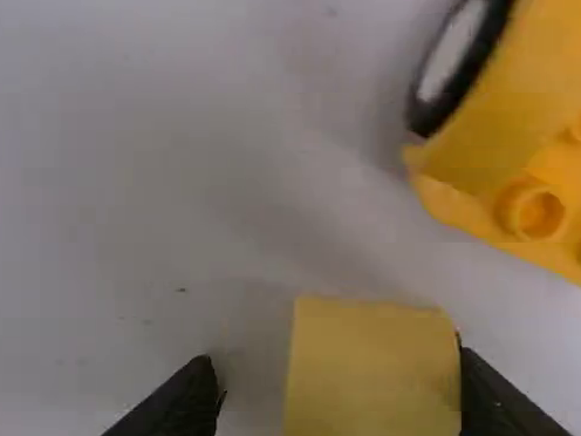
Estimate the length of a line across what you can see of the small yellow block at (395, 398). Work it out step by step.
True size: about 3.1 cm
Edge pixels: (284, 390), (460, 404)
Size in the image = sqrt((460 - 284)^2 + (404 - 390)^2) = 177 px
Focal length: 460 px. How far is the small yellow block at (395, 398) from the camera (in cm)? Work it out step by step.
Depth = focal length * true size / size in the image = 460 * 3.1 / 177 = 8.1 cm
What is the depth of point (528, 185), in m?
0.065
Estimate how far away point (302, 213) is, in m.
0.089
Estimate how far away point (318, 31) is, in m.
0.080
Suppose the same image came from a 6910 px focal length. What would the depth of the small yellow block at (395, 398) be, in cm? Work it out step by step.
Depth = focal length * true size / size in the image = 6910 * 3.1 / 177 = 121.0 cm
